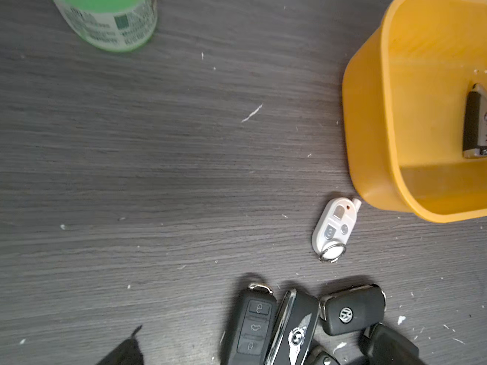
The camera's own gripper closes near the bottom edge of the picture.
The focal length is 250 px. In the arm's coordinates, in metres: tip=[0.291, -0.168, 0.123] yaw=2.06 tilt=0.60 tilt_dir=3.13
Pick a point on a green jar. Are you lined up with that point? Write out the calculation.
Green jar: pixel (114, 23)
Where the gripper would land, going straight down: (211, 289)
Gap right in the image ~ -0.066 m
Gap up in the image ~ 0.162 m
Image right, in the arm's axes = (cos(yaw), sin(yaw)) = (cos(2.06), sin(2.06)) = (-0.470, 0.883)
Image up, in the arm's axes = (-sin(yaw), cos(yaw)) = (-0.883, -0.470)
Move = gap right * image right + gap up * image up = -0.066 * (-0.470, 0.883) + 0.162 * (-0.883, -0.470) = (-0.112, -0.134) m
Goal = tip + move = (0.291, -0.168) + (-0.112, -0.134) = (0.179, -0.302) m
Distance to move = sqrt((-0.112)**2 + (-0.134)**2) = 0.175 m
Lined up (within 0.02 m)? 0.175 >= 0.02, so no
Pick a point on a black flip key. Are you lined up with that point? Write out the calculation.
Black flip key: pixel (247, 338)
Where the gripper would land, going straight down: (211, 289)
Gap right in the image ~ 0.024 m
Gap up in the image ~ -0.033 m
Image right, in the arm's axes = (cos(yaw), sin(yaw)) = (cos(2.06), sin(2.06)) = (-0.470, 0.883)
Image up, in the arm's axes = (-sin(yaw), cos(yaw)) = (-0.883, -0.470)
Move = gap right * image right + gap up * image up = 0.024 * (-0.470, 0.883) + (-0.033) * (-0.883, -0.470) = (0.018, 0.037) m
Goal = tip + move = (0.291, -0.168) + (0.018, 0.037) = (0.309, -0.131) m
Distance to move = sqrt(0.018**2 + 0.037**2) = 0.041 m
Lined up (within 0.02 m)? 0.041 >= 0.02, so no
